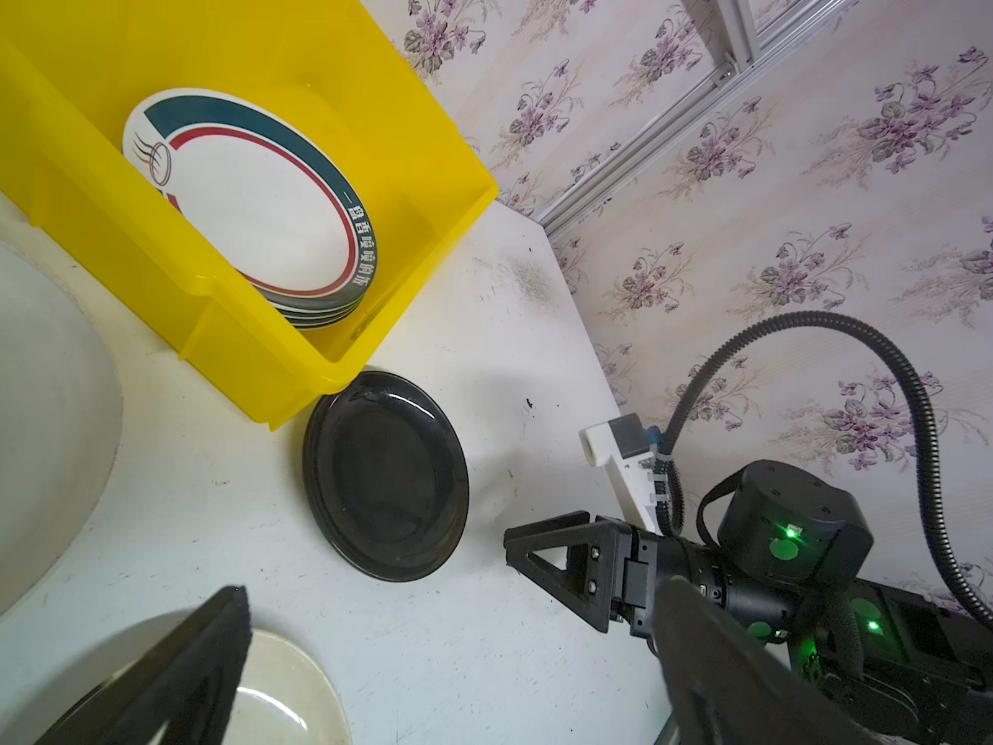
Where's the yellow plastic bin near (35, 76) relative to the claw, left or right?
left
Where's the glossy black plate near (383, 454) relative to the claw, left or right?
left
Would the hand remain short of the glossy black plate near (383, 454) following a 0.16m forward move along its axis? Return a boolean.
true
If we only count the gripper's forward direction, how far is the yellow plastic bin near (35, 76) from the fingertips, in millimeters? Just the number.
147
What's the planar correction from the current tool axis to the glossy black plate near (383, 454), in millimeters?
left 54; down 119
